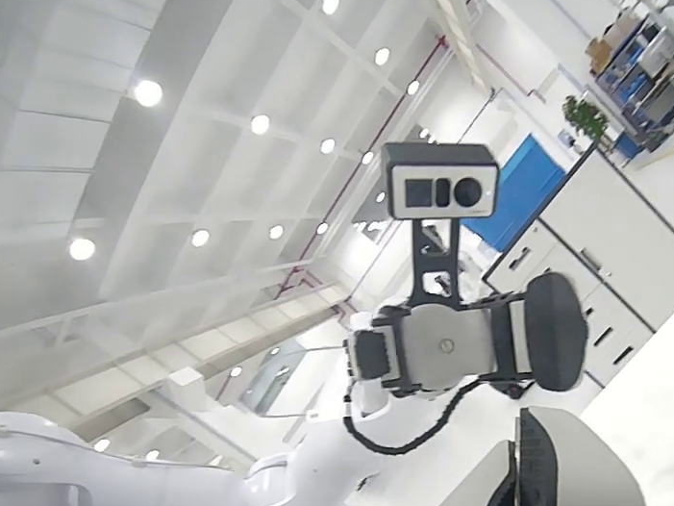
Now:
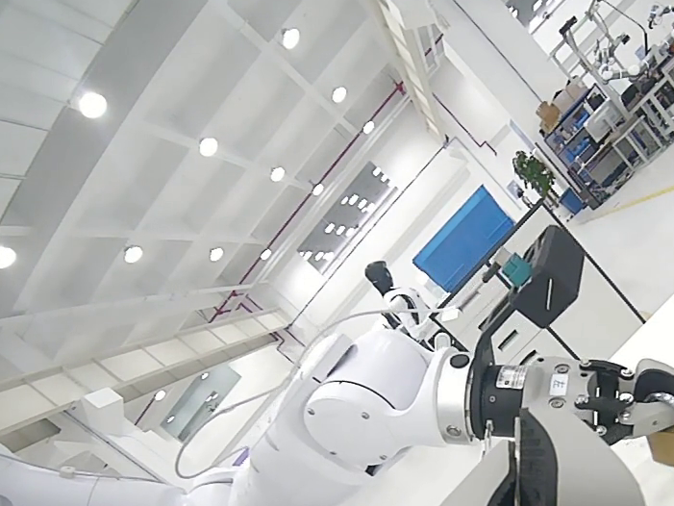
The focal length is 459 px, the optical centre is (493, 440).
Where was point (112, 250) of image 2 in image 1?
[181, 235]
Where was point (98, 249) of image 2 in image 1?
[168, 235]
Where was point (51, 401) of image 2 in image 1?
[139, 381]
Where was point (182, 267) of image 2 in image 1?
[246, 247]
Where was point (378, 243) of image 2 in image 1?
hidden
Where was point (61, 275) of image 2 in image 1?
[134, 265]
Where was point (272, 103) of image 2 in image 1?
[317, 73]
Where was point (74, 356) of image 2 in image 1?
[156, 339]
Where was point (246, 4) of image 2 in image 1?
out of view
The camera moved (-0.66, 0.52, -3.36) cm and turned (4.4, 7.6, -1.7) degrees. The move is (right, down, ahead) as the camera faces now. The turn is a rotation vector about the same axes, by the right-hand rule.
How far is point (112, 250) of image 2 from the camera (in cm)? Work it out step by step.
In image 1: (181, 235)
Lens distortion: too large to triangulate
Depth by eye ≈ 403.4 cm
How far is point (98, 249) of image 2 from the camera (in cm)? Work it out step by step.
In image 1: (168, 235)
Lens distortion: too large to triangulate
Depth by eye ≈ 388.6 cm
